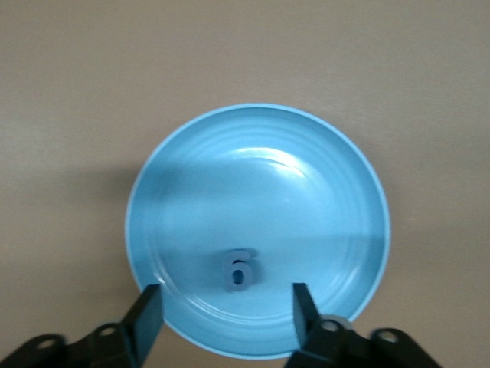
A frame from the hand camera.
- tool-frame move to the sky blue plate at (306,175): Right: 6 centimetres / up: 6 centimetres / forward: 7 centimetres
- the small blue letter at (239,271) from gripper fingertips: 8 centimetres
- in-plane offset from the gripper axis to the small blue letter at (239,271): Right: 1 centimetre / down: 2 centimetres
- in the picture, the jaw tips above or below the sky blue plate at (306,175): Below
